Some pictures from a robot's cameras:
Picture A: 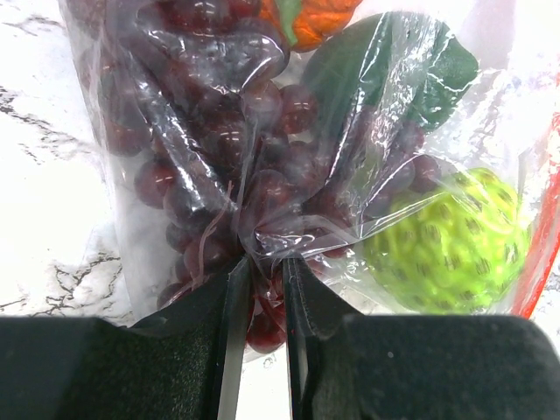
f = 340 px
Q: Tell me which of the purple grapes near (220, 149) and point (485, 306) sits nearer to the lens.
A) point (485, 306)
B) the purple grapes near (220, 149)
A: B
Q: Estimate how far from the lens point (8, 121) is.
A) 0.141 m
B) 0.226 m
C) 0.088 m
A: A
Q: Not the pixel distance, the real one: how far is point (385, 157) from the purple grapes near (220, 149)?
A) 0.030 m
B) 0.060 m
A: B
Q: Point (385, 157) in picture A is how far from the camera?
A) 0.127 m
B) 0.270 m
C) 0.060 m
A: A
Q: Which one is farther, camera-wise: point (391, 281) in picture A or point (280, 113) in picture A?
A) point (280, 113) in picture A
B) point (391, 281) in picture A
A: B
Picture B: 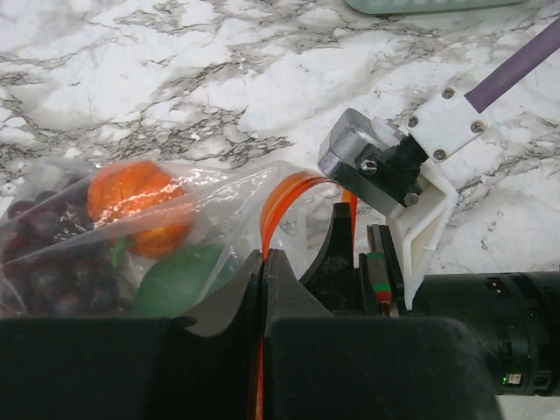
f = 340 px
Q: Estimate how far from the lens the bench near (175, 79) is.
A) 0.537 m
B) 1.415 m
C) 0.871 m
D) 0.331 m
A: D
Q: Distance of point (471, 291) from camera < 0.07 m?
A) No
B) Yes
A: A
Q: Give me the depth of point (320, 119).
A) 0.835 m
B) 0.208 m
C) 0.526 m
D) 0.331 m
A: D
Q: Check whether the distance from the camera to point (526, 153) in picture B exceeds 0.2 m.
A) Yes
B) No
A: A
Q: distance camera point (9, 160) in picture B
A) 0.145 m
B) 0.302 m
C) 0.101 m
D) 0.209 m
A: B
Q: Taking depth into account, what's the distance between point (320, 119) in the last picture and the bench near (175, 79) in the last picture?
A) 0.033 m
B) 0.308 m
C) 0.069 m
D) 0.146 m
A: D
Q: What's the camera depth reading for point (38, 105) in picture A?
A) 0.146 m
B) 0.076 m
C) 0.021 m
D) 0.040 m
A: A
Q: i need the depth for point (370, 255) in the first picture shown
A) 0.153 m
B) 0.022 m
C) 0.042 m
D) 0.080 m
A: A
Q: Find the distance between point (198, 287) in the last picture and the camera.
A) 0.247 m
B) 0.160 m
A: A
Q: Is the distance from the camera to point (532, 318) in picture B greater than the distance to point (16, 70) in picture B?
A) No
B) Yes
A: A
